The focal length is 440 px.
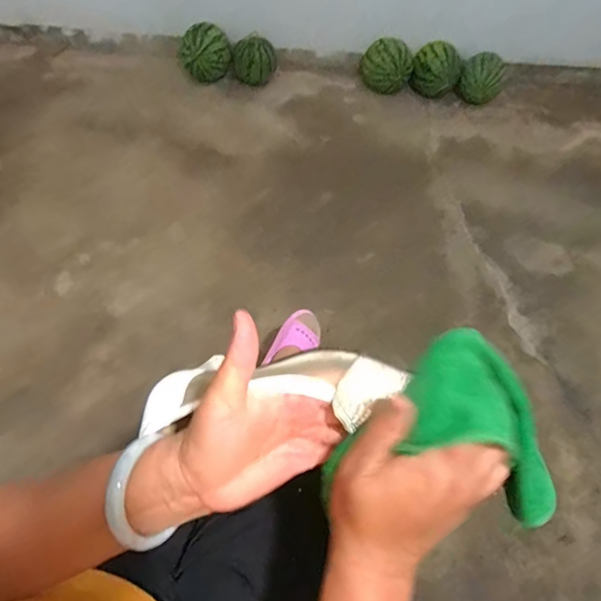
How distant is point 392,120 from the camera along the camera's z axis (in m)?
1.744

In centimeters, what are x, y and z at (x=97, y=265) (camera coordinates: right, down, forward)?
(-64.5, -11.2, 140.4)

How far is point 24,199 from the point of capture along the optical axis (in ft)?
5.085

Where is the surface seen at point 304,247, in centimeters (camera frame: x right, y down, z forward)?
(1.4, -16.5, 138.2)

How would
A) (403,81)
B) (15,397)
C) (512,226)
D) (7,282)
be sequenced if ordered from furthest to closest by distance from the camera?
1. (403,81)
2. (512,226)
3. (7,282)
4. (15,397)

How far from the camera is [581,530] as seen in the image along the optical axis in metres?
1.031

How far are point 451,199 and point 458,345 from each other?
1.444 metres

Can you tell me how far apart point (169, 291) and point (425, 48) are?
54.05 inches

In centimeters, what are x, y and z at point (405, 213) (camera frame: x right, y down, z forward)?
(36.6, -30.3, 153.4)

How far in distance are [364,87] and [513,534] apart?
1605mm

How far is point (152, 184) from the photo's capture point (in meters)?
1.525

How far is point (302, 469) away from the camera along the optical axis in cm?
32.3

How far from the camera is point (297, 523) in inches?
16.79

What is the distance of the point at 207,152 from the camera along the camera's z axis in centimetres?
163.3

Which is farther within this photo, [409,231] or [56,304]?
[409,231]

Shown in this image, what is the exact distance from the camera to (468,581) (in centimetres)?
98.1

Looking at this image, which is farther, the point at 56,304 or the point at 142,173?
the point at 142,173

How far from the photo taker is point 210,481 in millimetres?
285

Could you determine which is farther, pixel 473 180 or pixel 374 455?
pixel 473 180

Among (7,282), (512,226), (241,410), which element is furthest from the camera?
(512,226)

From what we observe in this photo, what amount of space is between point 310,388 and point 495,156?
170.7 centimetres

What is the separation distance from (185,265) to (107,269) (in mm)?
242

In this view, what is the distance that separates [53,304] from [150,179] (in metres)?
0.527
